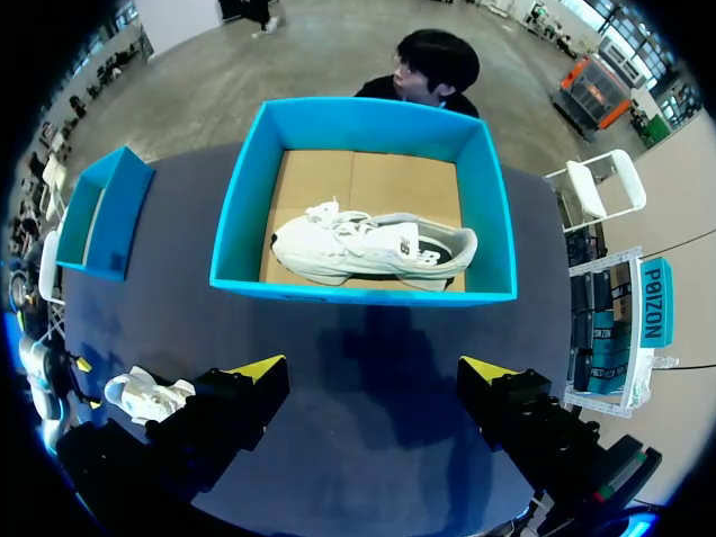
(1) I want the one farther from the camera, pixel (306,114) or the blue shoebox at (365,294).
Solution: pixel (306,114)
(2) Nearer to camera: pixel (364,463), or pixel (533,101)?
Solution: pixel (364,463)
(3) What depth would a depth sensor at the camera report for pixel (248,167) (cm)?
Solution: about 29.1 cm
